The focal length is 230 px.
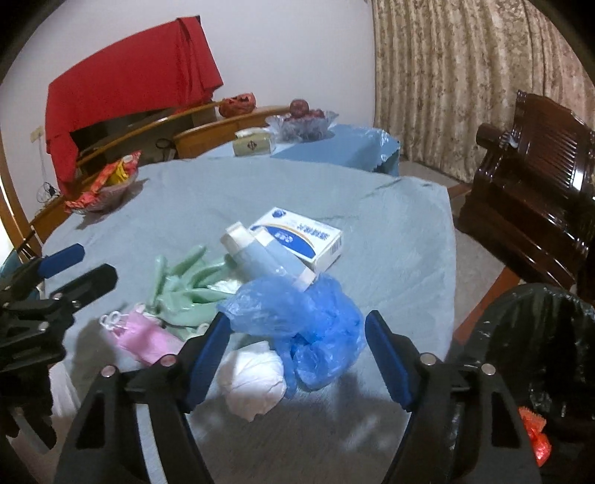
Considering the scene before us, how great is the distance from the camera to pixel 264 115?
1.26 metres

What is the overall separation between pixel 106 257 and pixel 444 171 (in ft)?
7.71

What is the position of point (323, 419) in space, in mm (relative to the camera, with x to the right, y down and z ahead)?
(19, 117, 132)

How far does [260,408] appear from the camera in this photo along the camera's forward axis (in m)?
0.12

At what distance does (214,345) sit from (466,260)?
1168 mm

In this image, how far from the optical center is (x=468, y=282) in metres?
0.79

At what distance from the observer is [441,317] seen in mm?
165

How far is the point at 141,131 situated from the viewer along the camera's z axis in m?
0.91

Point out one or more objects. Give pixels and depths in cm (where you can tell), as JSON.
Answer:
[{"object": "white wad", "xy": [253, 380], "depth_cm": 12.3}, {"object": "blue plastic bag", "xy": [301, 320], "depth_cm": 14.5}, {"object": "black-lined trash bin", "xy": [539, 335]}]

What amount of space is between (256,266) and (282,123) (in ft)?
2.21

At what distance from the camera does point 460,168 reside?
1543 mm

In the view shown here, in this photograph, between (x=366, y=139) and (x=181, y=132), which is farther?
(x=181, y=132)

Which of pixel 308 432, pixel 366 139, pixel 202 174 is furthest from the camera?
pixel 366 139

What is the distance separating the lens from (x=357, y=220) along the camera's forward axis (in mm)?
313

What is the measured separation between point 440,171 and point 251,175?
2.01 meters

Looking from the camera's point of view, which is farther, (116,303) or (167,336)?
(116,303)

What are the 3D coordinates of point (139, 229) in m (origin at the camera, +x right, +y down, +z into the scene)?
(-0.322, -0.051, 0.382)

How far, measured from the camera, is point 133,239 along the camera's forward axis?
13.96 inches
